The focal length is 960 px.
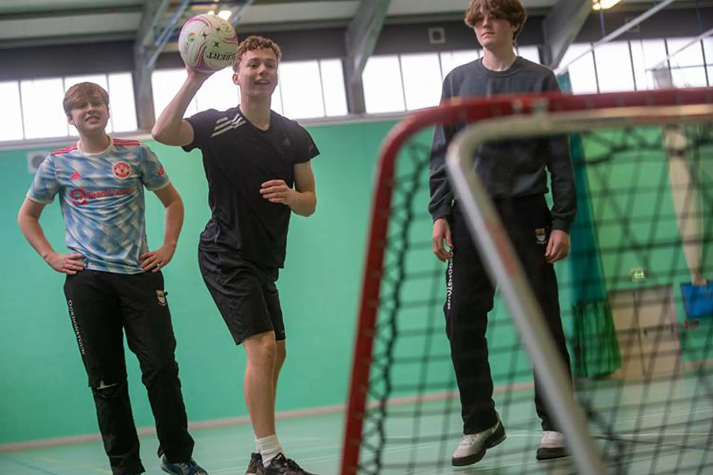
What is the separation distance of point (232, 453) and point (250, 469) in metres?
2.12

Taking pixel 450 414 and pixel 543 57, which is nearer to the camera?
pixel 450 414

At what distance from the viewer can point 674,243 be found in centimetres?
208

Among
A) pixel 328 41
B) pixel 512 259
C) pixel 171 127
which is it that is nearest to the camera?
pixel 512 259

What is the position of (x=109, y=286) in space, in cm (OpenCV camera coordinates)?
(-98, 20, 379)

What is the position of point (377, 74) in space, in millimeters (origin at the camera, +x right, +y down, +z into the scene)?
(251, -1986, 11627)

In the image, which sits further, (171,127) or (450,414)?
(450,414)

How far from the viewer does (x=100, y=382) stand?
3.75 metres

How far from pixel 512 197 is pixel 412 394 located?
6.79 meters

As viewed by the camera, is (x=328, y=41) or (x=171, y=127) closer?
(x=171, y=127)

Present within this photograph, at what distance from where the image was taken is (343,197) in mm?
10550

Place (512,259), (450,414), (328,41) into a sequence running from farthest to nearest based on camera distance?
(328,41), (450,414), (512,259)

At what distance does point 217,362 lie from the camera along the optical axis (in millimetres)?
9974

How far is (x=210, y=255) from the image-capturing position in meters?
3.83

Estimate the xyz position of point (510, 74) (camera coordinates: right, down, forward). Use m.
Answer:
(0.57, -0.61, 3.54)

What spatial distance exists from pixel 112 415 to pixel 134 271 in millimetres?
565

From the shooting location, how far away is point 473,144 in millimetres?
1562

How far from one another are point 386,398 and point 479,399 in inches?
58.0

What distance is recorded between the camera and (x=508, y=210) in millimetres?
3356

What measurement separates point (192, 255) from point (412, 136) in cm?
866

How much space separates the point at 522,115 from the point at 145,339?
2.38 m

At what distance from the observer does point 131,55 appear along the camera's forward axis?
1121 centimetres

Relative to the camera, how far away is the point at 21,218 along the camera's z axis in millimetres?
4073
